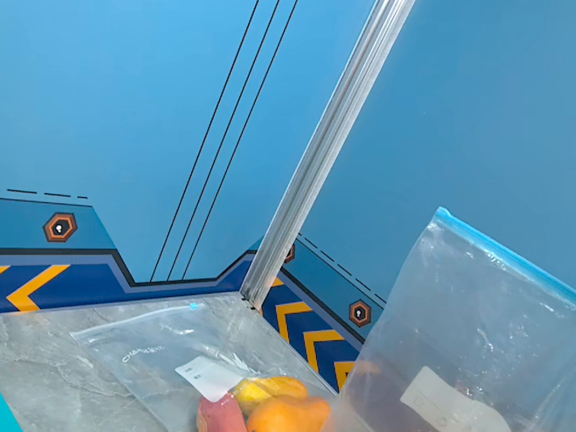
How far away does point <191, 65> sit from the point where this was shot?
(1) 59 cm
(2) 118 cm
(1)
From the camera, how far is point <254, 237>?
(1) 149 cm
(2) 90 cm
(2)
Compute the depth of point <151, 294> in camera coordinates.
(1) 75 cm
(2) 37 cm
(1)
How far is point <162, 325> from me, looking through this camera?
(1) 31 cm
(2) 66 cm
(2)
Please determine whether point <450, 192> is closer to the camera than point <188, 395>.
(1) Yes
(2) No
(2)
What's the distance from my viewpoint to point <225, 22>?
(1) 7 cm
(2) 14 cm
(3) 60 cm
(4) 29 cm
(3)
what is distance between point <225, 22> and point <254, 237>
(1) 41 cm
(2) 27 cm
(1)
